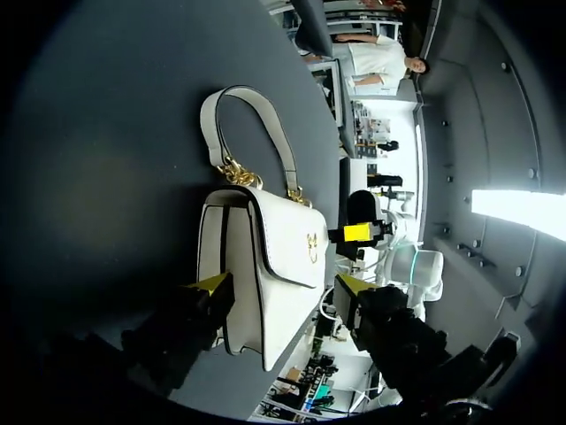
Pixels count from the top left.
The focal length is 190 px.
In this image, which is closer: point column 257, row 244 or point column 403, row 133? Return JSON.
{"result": "point column 257, row 244"}
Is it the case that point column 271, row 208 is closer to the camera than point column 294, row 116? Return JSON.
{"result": true}
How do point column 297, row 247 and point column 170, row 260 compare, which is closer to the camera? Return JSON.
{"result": "point column 170, row 260"}
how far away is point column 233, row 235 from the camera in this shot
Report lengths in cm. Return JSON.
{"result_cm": 10.9}
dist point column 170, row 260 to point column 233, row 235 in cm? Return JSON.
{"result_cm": 5.0}
